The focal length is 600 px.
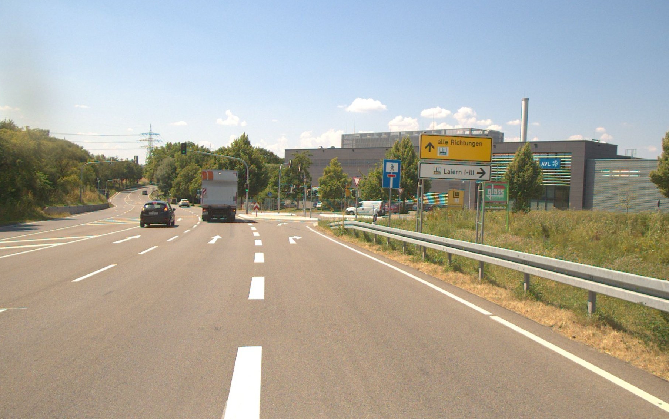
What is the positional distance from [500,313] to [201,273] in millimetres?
6911

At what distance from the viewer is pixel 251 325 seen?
296 inches

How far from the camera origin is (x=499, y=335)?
23.4ft

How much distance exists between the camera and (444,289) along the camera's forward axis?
10.9m

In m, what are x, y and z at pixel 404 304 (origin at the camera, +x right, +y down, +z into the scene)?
(1.08, 1.40, 9.22)

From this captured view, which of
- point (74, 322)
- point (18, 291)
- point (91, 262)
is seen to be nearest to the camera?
point (74, 322)

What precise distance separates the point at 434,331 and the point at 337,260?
8755 millimetres

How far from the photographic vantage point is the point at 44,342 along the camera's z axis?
21.8 feet

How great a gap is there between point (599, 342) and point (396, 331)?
2300mm

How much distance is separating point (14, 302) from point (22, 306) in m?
0.53

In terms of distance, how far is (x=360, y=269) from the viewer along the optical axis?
14032mm

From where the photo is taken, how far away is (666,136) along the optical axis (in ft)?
207

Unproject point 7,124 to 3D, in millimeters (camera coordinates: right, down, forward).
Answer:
(-27651, -6804, 50556)

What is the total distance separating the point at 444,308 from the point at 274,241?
15.3m

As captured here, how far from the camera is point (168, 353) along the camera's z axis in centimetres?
620

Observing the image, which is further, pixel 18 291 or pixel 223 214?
pixel 223 214

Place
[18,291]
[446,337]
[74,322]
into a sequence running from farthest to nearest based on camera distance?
[18,291] → [74,322] → [446,337]

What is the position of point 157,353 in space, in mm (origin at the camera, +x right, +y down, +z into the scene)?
(-1809, 1403, 6145)

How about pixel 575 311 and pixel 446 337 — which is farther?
pixel 575 311

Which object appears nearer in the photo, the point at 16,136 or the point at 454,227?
the point at 454,227

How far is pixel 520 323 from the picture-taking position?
7.83 metres

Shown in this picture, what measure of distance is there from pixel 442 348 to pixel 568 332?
6.02 ft

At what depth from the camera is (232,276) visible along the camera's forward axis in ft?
40.9
